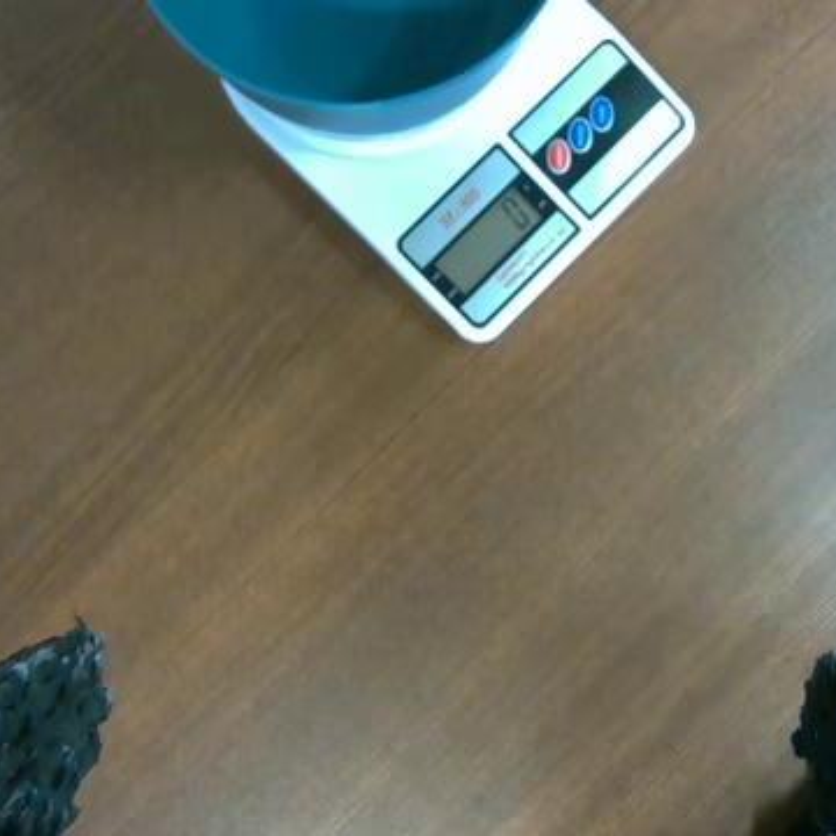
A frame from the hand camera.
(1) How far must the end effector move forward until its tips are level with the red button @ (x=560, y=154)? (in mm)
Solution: approx. 298 millimeters
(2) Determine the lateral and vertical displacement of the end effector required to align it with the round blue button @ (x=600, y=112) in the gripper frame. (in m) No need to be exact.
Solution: right 0.06 meters / up 0.05 meters
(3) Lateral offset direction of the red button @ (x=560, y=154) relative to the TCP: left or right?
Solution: right
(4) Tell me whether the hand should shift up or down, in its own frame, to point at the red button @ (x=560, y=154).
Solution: up
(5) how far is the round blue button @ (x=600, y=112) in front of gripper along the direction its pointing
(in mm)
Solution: approx. 308 millimeters
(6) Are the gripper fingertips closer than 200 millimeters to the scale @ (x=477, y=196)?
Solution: no
